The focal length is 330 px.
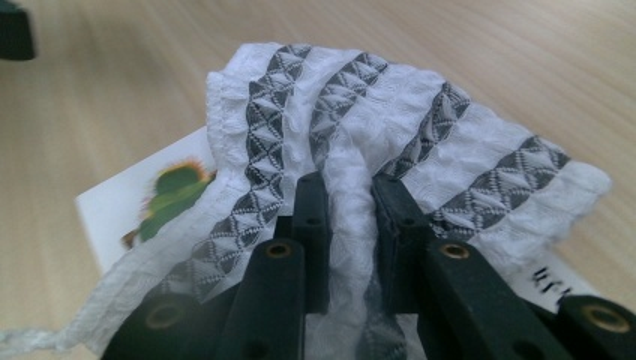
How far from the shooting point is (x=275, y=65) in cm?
11.9

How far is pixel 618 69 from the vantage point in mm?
165

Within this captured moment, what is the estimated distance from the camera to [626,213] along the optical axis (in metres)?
0.13

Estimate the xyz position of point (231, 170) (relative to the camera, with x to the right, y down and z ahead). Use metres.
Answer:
(-0.026, -0.003, 0.100)

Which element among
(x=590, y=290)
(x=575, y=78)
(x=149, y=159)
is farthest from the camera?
(x=575, y=78)

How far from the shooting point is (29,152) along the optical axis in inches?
6.45

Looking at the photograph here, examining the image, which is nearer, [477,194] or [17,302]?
[477,194]

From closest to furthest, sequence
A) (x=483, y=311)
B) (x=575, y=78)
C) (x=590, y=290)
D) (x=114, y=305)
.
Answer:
(x=483, y=311) → (x=114, y=305) → (x=590, y=290) → (x=575, y=78)

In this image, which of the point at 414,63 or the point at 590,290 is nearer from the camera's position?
the point at 590,290

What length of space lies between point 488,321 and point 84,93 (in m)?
0.22

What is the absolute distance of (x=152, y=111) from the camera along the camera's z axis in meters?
0.17

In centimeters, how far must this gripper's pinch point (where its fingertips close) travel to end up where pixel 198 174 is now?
5.9

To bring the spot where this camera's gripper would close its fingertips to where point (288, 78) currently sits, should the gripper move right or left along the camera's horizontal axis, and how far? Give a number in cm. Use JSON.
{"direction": "left", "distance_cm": 1.9}

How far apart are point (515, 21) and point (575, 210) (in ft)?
0.52

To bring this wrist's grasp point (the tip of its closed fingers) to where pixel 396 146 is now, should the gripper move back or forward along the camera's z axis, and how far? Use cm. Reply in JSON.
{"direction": "back", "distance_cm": 1.8}

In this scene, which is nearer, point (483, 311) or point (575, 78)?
point (483, 311)

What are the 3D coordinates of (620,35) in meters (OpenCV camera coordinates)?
(0.166, -0.079, 0.178)

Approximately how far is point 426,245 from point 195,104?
14.6cm

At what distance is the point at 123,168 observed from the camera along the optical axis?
0.15m

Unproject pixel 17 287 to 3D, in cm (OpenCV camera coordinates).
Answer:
(-11.8, 4.2, 12.7)

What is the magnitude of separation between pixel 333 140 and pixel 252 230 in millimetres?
34

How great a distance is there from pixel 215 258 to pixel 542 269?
0.11 m

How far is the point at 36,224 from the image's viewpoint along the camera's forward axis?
5.57 inches

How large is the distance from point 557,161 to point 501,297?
51mm

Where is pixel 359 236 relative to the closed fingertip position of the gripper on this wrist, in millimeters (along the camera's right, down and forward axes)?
(1, 7, -33)

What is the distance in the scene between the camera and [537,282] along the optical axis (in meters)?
0.11

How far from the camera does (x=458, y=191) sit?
0.09 meters
